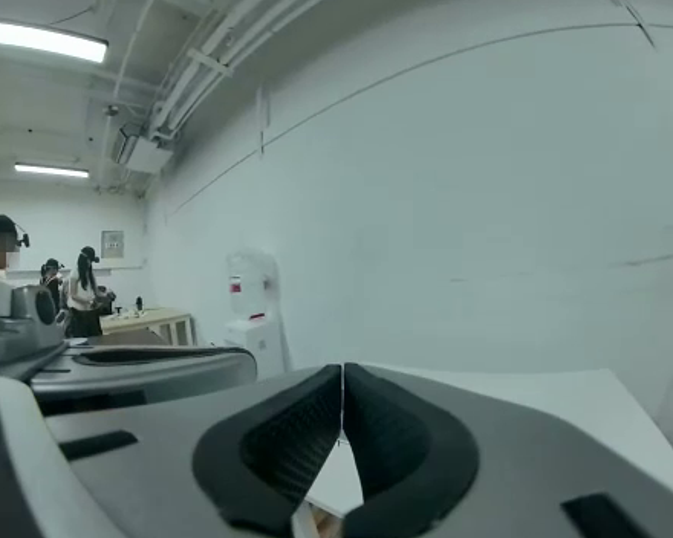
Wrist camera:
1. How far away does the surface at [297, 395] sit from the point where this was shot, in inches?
3.2 inches.
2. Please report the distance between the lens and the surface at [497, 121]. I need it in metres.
0.725 metres.
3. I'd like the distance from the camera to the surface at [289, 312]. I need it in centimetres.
150.8 centimetres.
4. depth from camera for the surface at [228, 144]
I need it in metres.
1.889 metres.
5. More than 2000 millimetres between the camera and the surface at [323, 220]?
No.
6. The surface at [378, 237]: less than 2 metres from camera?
Yes.
